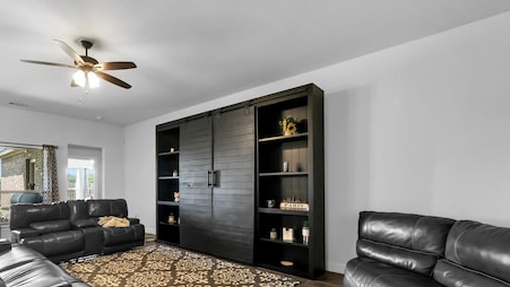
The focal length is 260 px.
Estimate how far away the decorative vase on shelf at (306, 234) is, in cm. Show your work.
Endpoints: (305, 221), (305, 244)
Physical size ≈ 31.0 cm
Size in the image = 244 - 221 = 23 px
Distance = focal length * physical size / size in the image = 260 * 31.0 / 23 = 350.4 cm
